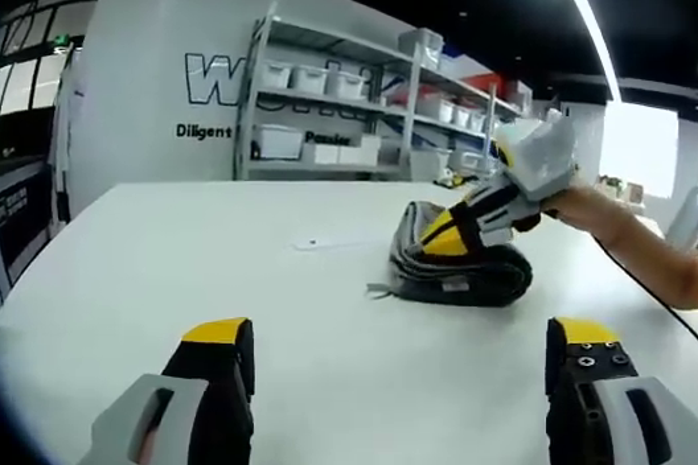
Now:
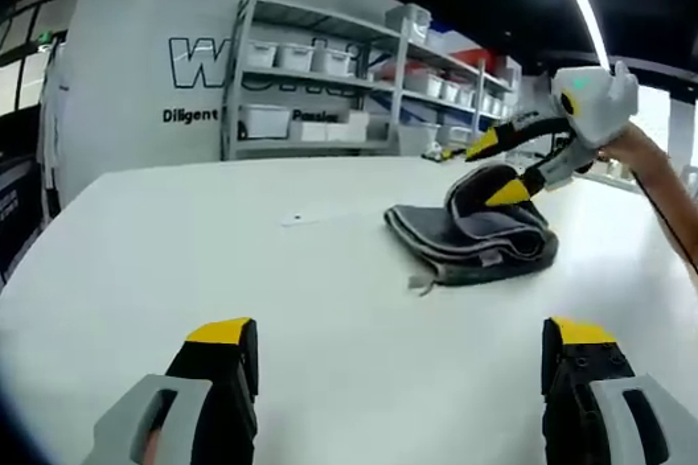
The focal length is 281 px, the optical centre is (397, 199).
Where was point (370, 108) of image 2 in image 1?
[382, 132]
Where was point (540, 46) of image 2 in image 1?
[550, 70]
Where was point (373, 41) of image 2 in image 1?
[386, 65]
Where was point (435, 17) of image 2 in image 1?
[447, 42]
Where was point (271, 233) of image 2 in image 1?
[281, 255]
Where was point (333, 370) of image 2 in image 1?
[334, 386]
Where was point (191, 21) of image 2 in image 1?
[207, 39]
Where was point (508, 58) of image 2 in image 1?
[519, 83]
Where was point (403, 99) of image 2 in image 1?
[415, 124]
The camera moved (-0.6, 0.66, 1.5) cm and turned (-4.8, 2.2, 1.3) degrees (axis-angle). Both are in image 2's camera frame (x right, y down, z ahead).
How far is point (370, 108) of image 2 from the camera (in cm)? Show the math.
In image 1: (382, 132)
Lens distortion: small
With the camera's turn undone = (382, 132) rotated by (4.8, -2.2, -1.3) degrees = (369, 107)
Disparity in x = 369 - 370 = -1 px, too small to triangulate
Depth by eye ≈ 318.9 cm
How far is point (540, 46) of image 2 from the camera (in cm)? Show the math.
In image 1: (550, 70)
Lens distortion: too large to triangulate
Depth by eye ≈ 457.5 cm
